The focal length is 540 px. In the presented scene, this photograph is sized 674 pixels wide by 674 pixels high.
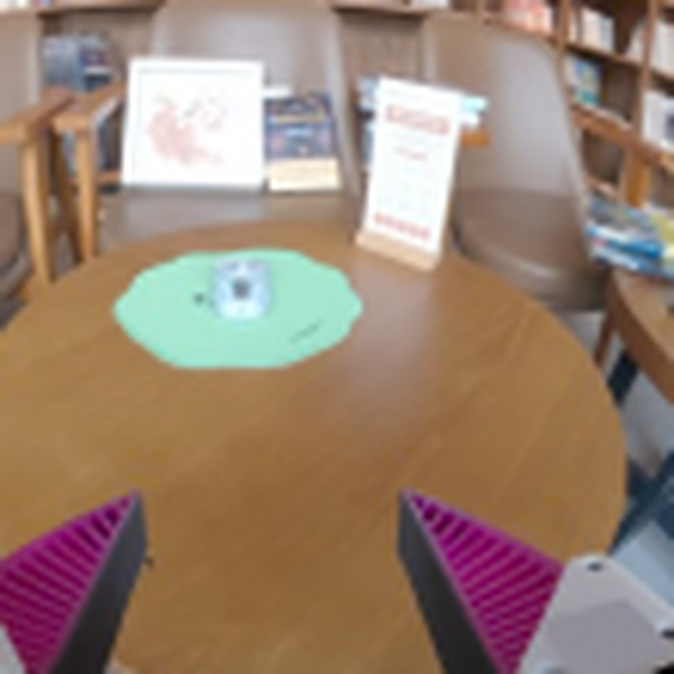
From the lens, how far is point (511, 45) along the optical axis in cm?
120.0

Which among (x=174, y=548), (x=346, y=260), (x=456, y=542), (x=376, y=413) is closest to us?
(x=456, y=542)

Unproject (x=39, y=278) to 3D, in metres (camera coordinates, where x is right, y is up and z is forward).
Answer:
(-0.573, 0.107, 0.924)

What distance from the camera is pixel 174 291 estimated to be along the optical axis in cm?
55.8

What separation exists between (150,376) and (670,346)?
23.77 inches

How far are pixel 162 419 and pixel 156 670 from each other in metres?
0.209

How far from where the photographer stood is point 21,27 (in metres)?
0.930

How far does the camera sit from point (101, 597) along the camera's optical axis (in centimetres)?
10.4

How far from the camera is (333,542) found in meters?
0.342

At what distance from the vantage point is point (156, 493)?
35.2cm

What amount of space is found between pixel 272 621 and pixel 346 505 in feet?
0.341

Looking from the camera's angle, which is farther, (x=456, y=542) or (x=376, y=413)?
(x=376, y=413)

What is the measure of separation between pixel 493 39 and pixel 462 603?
1.407 metres

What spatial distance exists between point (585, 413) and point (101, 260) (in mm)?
560

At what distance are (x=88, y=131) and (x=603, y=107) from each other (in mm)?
3169

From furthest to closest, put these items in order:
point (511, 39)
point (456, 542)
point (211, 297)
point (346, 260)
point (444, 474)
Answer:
point (511, 39), point (346, 260), point (211, 297), point (444, 474), point (456, 542)

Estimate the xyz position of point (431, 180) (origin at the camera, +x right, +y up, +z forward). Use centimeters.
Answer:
(11.4, 18.1, 60.6)

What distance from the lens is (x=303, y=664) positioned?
267 millimetres

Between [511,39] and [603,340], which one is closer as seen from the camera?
[511,39]

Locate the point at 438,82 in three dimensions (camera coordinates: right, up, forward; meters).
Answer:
(0.256, 0.600, 1.168)

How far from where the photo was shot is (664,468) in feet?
2.155

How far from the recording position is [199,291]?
1.850ft
